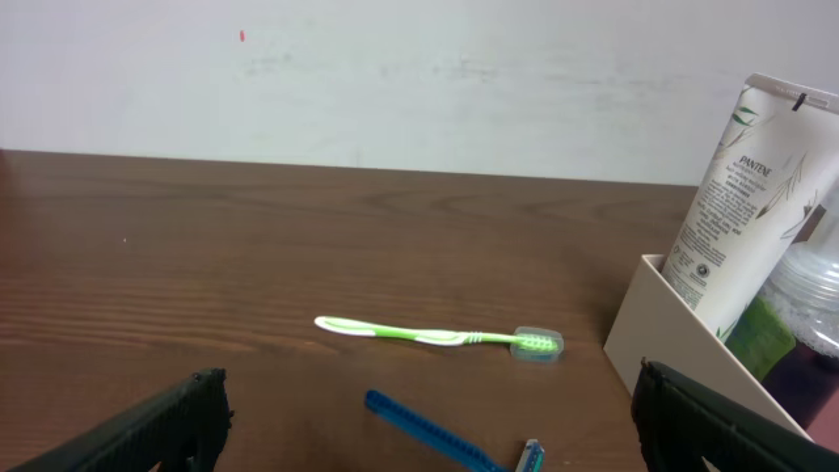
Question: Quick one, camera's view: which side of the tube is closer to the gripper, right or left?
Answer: left

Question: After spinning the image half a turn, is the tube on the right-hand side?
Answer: no

